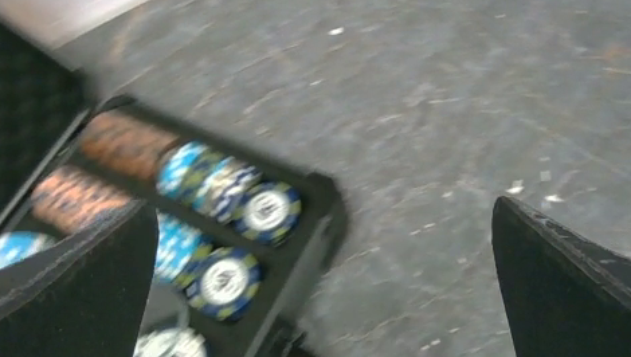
What's the extra depth of the spot at pixel <522, 44> beyond the spot at pixel <563, 328>? Answer in a sentence. It's 0.340 meters deeper.
What is the depth value of the spot at pixel <553, 86>? Answer in a sentence. That's 0.425 meters.
Depth order question: does the spot at pixel <509, 177> come after the spot at pixel <224, 20> going away from the camera? no
The spot at pixel <553, 86> from the spot at pixel <224, 20>, distance? Tell me briefly. Best guess: 0.291 meters.
Checking: how far is the spot at pixel <442, 159> from my camera right now? Answer in a sentence. It's 0.419 meters away.
How far do you reckon the spot at pixel <509, 177> is from the spot at pixel <541, 176>? Tell me briefly. Looks like 0.022 meters.
